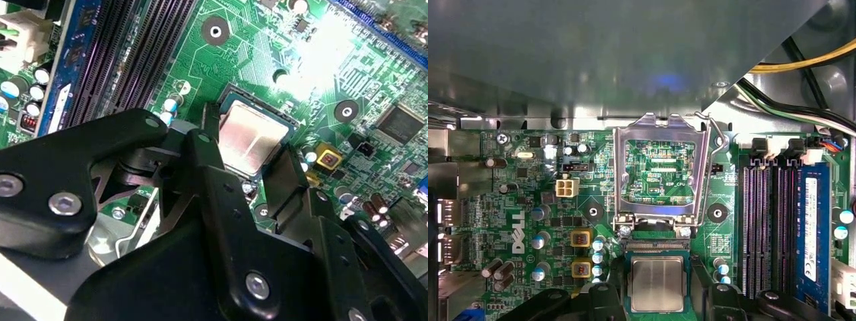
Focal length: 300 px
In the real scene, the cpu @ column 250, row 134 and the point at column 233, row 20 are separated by 5.3 centimetres, point to point.
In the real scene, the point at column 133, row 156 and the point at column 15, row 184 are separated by 4.3 centimetres, point to point.
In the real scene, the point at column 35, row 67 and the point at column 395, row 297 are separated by 16.9 centimetres, point to point.
